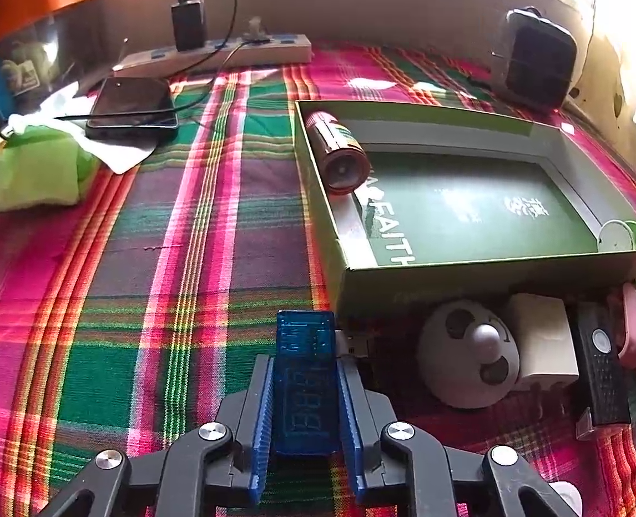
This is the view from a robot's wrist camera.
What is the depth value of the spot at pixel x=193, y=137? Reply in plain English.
239 millimetres.
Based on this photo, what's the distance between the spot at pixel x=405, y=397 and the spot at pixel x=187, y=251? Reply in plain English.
roughly 122 millimetres
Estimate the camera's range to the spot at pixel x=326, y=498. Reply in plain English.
About 94 millimetres from the camera.
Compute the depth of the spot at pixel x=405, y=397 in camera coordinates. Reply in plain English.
Around 121 millimetres.
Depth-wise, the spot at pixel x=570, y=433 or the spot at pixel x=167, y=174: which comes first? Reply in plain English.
The spot at pixel x=570, y=433, it seems.
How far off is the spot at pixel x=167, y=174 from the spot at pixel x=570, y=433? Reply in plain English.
Best guess: 269 millimetres.
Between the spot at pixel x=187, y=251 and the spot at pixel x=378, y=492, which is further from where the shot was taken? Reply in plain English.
It's the spot at pixel x=187, y=251.
